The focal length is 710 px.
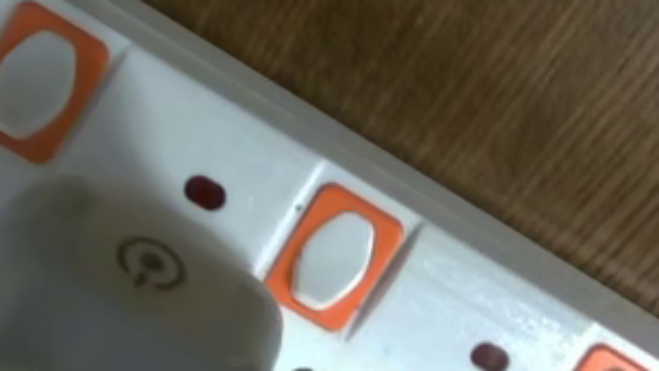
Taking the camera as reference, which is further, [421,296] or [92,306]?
[421,296]

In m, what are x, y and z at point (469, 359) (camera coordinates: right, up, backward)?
(0.024, -0.029, -0.121)

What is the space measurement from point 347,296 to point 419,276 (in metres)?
0.01

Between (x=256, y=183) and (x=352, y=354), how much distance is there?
34 mm

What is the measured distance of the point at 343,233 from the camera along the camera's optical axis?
0.374 ft

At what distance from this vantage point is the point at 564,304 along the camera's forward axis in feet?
0.39

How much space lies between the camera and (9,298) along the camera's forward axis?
88mm

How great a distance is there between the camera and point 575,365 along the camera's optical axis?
0.396 ft

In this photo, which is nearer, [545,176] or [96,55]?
[96,55]

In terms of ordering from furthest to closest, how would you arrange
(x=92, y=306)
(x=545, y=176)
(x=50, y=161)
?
(x=545, y=176) > (x=50, y=161) > (x=92, y=306)

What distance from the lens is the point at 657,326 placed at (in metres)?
0.14

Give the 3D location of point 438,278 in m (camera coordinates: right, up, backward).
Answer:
(0.018, -0.015, -0.116)

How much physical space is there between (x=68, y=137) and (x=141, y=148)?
0.038 feet

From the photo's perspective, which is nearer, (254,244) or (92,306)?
(92,306)

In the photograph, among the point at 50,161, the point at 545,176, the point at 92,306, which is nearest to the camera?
the point at 92,306

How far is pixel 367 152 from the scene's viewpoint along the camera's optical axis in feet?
0.41

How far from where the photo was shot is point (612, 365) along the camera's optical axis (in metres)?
0.12

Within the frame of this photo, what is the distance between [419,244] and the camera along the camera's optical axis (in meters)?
0.12

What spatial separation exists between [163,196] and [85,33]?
0.091 feet

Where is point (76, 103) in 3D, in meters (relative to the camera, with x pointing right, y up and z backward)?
(-0.039, 0.013, -0.108)

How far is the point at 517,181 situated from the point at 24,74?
8.7 cm

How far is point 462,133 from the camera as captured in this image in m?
0.13

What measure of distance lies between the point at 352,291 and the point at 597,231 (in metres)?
0.05
